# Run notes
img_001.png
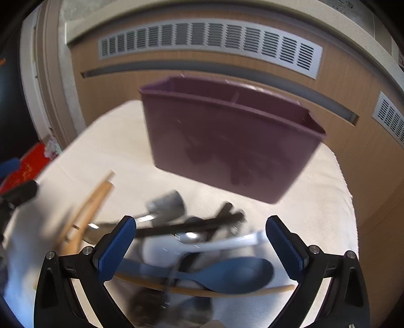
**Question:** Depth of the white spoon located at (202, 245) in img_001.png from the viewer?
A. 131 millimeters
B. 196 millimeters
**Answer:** A.

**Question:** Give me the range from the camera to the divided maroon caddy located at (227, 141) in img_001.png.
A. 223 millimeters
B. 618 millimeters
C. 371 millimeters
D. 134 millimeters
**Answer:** D.

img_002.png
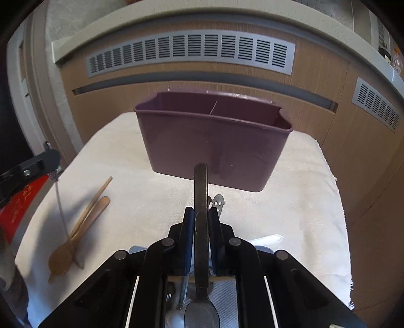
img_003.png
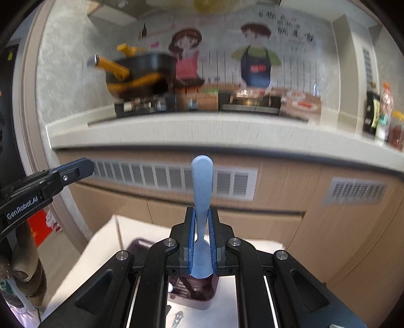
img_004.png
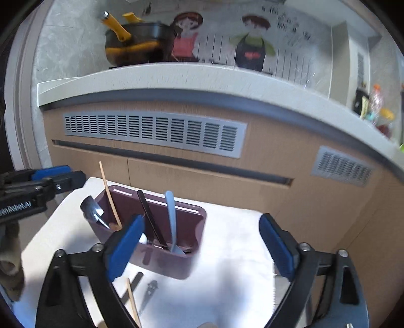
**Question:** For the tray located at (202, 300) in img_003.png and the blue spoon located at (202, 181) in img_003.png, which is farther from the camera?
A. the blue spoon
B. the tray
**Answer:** B.

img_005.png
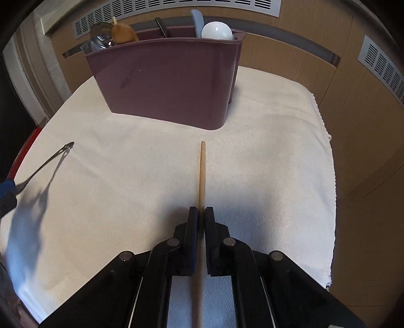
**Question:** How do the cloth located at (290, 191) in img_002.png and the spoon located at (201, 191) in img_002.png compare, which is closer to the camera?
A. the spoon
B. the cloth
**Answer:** A.

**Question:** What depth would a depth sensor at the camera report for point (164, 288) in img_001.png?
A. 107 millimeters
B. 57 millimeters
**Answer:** A.

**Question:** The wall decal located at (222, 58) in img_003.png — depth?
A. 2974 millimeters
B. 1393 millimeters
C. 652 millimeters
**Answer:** C.

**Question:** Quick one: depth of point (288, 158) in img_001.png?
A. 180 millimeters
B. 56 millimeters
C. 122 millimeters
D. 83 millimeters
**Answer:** C.

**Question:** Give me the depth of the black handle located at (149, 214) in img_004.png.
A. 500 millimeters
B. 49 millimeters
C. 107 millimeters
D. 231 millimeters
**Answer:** D.

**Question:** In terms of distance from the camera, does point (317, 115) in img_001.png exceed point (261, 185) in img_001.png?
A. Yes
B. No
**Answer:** A.

